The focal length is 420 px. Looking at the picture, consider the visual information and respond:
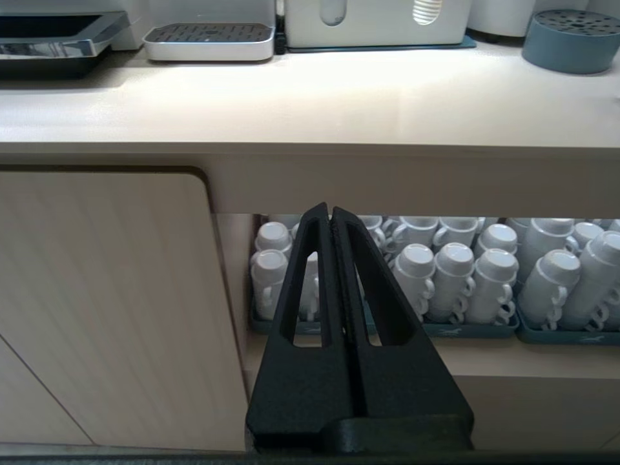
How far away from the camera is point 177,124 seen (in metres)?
0.480

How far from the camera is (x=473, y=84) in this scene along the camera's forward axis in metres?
0.572

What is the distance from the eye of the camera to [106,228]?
525 millimetres

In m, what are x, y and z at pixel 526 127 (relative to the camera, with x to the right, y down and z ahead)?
(0.242, -0.118, 0.485)

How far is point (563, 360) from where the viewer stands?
839 mm

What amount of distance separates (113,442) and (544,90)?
1.163m

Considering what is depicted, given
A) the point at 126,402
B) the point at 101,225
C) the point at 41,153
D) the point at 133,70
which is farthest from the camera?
the point at 126,402

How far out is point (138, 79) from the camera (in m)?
0.579

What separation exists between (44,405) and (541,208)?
1.023 m

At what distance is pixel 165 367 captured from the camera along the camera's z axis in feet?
2.490

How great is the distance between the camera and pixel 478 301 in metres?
0.823

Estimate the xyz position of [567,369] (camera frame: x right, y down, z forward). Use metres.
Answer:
(0.497, 0.264, 0.829)

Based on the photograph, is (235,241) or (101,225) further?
(235,241)

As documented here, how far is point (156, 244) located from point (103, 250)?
79 millimetres

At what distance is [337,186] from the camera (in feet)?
1.621

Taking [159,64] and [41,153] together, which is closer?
[41,153]

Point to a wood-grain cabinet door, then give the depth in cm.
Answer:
(42, 291), 61.6 cm

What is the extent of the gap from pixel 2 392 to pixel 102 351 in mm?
336
